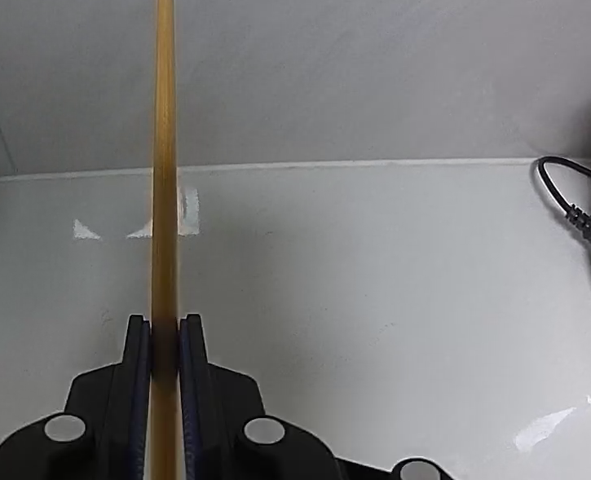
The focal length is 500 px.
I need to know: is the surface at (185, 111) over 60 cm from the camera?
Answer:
No.
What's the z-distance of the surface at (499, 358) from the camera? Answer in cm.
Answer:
33.5 cm.
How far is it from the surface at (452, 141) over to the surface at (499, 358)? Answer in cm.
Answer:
18.1 cm.
